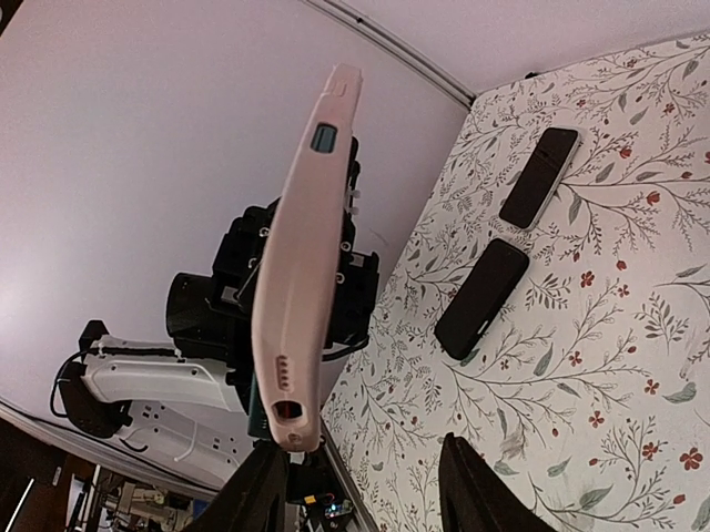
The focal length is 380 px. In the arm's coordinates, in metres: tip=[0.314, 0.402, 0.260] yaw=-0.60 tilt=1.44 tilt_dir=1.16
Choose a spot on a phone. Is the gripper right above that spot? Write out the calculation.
Phone: pixel (496, 272)
Spot straight below the gripper: (653, 486)
Gap right in the image: about -0.053 m
Gap up in the image: about 0.288 m
Image right, in the arm's axes = (cos(yaw), sin(yaw)) = (cos(-0.60), sin(-0.60)) = (0.825, -0.565)
Image up, in the arm's axes = (-sin(yaw), cos(yaw)) = (0.565, 0.825)
Move = gap right * image right + gap up * image up = -0.053 * (0.825, -0.565) + 0.288 * (0.565, 0.825) = (0.119, 0.268) m
New position = tip + move = (0.314, 0.402) + (0.119, 0.268) = (0.433, 0.670) m
Distance to move = sqrt(0.119^2 + 0.268^2) = 0.293 m
Lined up (within 0.02 m)? 0.293 >= 0.02, so no
